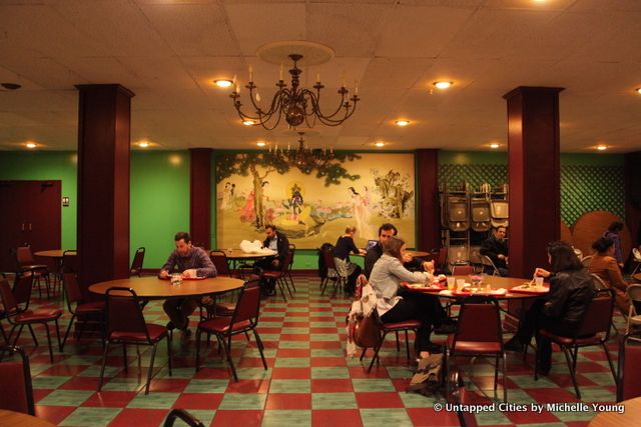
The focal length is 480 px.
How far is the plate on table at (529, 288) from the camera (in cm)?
434.0
